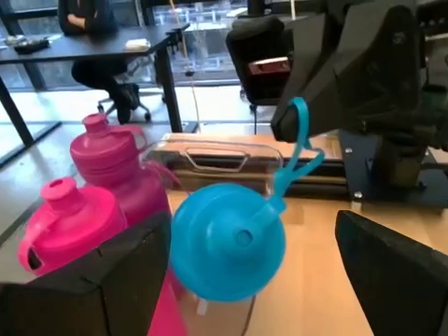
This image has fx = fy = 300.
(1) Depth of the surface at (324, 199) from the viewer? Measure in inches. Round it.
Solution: about 17 inches
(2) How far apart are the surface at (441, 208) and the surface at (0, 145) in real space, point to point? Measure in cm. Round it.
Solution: about 306 centimetres
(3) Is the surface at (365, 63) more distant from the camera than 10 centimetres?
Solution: yes
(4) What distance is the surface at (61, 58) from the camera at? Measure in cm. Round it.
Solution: about 163 centimetres
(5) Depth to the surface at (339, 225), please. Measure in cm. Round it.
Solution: about 10 centimetres
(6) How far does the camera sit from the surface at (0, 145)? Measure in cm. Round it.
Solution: about 252 centimetres
